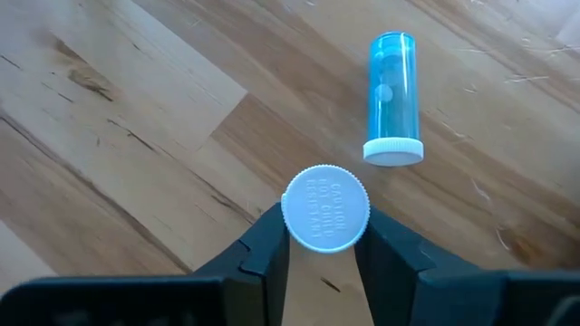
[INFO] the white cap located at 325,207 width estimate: 2.6cm.
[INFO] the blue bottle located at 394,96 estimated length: 6.7cm.
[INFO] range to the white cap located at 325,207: 8.7cm.
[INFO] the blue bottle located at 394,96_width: 2.3cm.
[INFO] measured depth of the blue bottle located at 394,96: 13.6cm.
